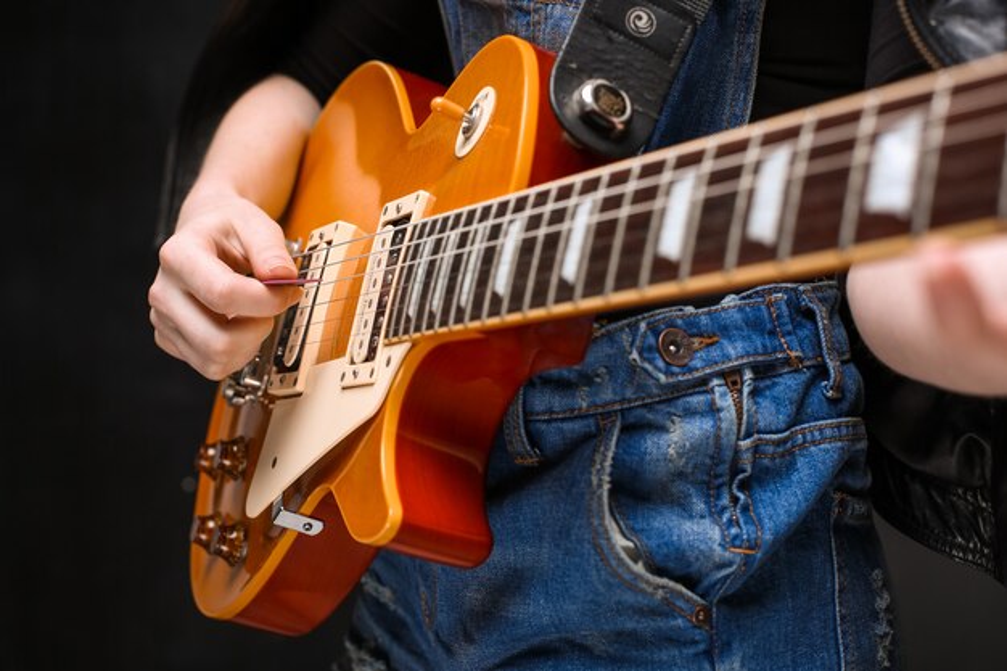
> Would you mind estimating how wide the guitar neck is? A rough figure will do.
53 millimeters.
> Report the longest visible dimension of the fret wire at column 933, row 155. A rough figure will do.
54 millimeters.
> How long is the belt loop at column 826, row 343 please? A rough figure will do.
50 millimeters.
> Can you tell how far the belt loop at column 826, row 343 is from the camera? A rough figure will do.
705 millimeters.
> In this image, which is closer: the fret wire at column 933, row 155 or the orange guitar body?
The fret wire.
> Find the distance between the guitar neck and the camera. A rough figure will do.
587 millimeters.
